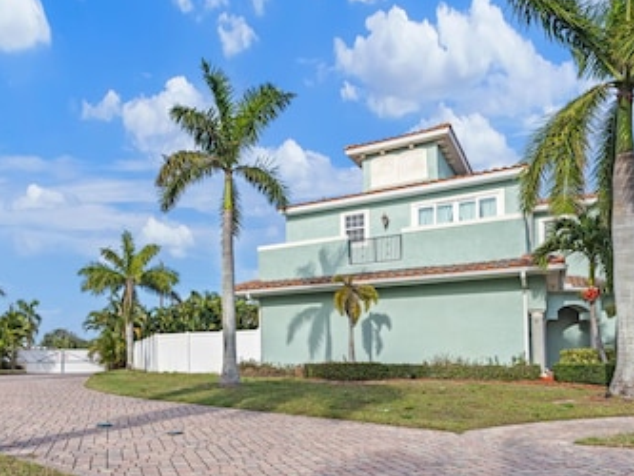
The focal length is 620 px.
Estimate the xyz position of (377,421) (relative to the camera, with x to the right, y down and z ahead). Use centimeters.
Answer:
(95, 300, 1023)

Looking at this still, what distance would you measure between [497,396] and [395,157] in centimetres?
1214

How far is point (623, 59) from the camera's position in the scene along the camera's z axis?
13.1 m

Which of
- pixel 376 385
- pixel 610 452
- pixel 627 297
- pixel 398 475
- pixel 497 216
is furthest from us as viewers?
pixel 497 216

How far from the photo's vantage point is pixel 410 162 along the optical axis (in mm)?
23979

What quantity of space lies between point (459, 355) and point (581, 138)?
26.3 feet

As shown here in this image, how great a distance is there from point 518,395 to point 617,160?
553 centimetres

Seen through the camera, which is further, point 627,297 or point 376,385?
point 376,385

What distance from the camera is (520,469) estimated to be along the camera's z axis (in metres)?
7.06

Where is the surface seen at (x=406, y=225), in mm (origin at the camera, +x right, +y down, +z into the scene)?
(3005, -390, 22299)

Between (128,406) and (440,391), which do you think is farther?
(440,391)

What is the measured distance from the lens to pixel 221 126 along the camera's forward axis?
58.0ft

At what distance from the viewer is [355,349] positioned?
69.7 ft

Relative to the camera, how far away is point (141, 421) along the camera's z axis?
9.99 meters

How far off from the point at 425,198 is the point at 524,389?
26.5 feet

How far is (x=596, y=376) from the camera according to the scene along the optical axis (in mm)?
17258

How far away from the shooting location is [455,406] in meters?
12.4

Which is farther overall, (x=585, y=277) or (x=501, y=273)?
(x=585, y=277)

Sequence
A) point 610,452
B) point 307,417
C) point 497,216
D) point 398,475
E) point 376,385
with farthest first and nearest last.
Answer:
point 497,216, point 376,385, point 307,417, point 610,452, point 398,475

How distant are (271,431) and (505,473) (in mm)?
3594

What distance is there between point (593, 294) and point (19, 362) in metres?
31.4

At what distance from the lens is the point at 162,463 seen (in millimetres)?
6672

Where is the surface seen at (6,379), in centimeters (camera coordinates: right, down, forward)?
(-1178, 539, 2224)
